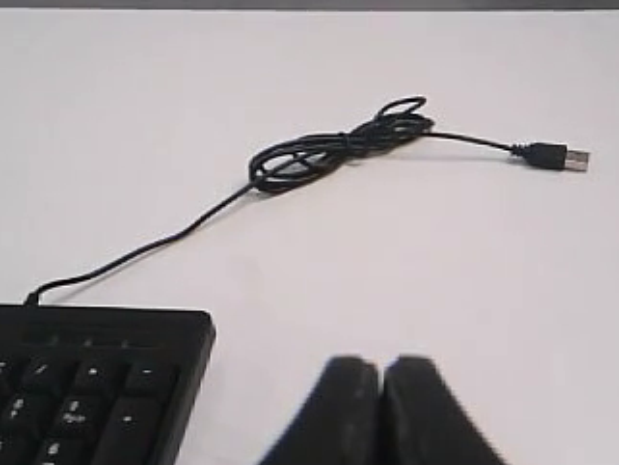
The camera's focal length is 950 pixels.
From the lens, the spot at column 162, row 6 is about 117.4 centimeters away.
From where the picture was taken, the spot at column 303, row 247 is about 45.4 centimeters away.
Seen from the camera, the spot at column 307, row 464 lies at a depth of 8.9 centimeters.
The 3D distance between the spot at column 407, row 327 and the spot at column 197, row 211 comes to 13.7 centimeters.
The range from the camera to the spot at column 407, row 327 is 40.3 centimeters.
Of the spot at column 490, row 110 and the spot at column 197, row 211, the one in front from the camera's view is the spot at column 197, row 211.
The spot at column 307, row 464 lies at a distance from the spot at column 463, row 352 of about 30.8 centimeters.
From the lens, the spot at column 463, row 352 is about 38.9 centimeters away.
